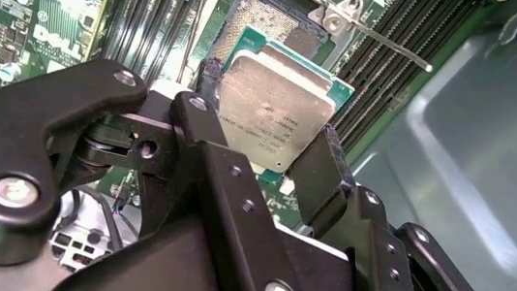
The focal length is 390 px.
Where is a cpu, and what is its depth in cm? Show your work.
Position in the image: (274, 108)
Endpoints: (224, 74), (317, 134)
Span in the image = √((317 − 224)² + (134 − 74)²) = 111 px
Real span ≈ 4.3 cm
Depth = focal length × real span ÷ span in the image = 390 × 4.3 ÷ 111 = 15.1 cm
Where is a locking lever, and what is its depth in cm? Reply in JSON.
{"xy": [388, 47], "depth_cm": 20.5}
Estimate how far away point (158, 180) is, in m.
0.113
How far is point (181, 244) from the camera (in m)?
0.074
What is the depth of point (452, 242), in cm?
16.0
